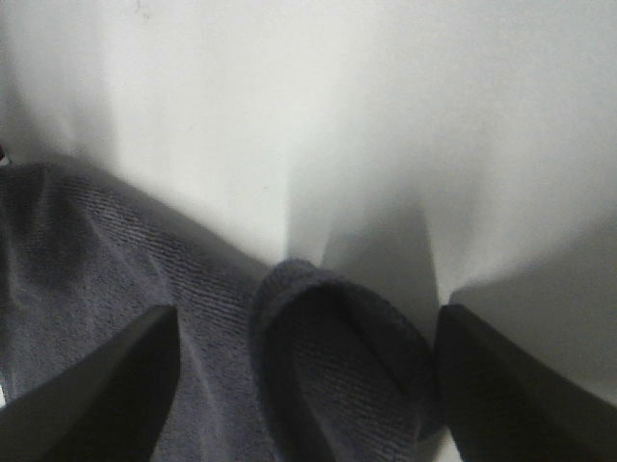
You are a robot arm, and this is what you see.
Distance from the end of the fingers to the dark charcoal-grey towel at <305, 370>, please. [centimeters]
approximately 1.4 centimeters

